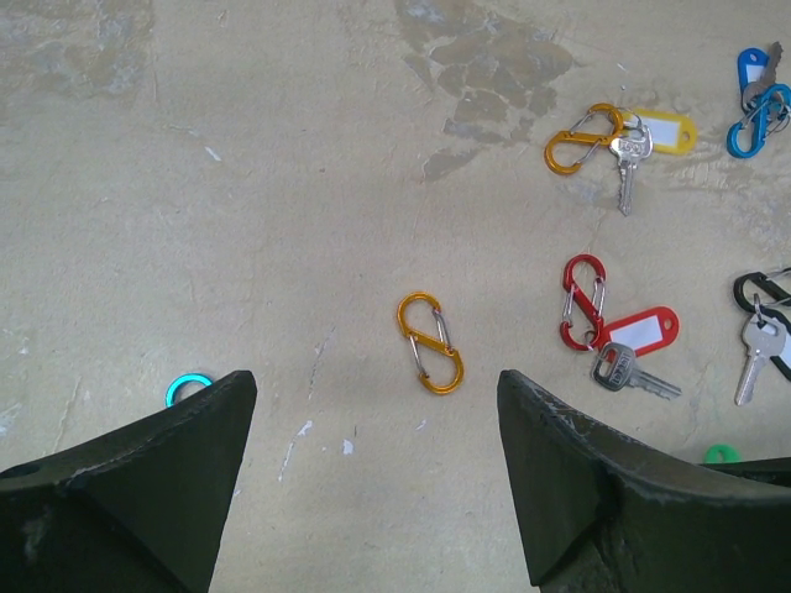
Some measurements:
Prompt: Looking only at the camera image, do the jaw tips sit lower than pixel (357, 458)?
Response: no

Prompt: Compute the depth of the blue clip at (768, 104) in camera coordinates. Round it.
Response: 28 cm

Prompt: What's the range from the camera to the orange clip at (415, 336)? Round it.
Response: 24 cm

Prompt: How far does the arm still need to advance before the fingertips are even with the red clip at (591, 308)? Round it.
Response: 8 cm

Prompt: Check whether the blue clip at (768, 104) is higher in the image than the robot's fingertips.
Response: yes

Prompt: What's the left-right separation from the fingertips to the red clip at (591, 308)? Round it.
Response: right: 11 cm

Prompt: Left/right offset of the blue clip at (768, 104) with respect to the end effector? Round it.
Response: right: 23 cm

